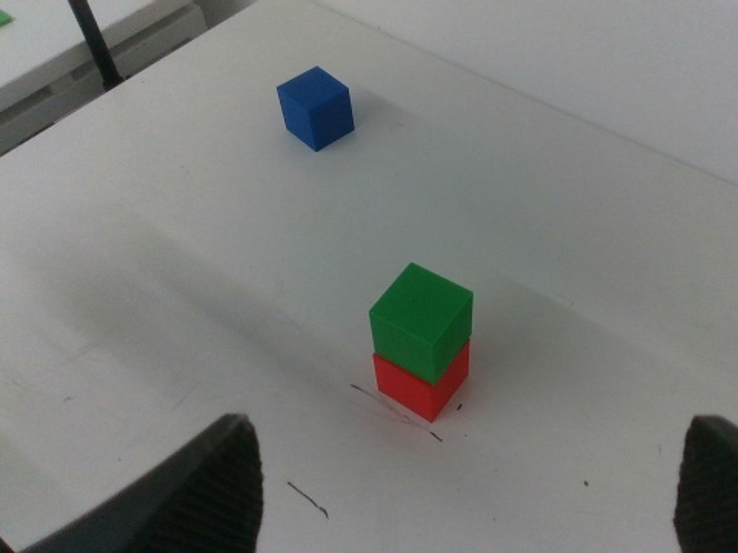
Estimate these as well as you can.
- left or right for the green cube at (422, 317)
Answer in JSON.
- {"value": "left"}
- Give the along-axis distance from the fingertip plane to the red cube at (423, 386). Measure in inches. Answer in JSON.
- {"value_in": 12.6}
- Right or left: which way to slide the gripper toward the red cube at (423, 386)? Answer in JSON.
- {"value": "left"}
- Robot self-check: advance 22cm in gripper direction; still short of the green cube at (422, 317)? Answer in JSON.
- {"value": true}
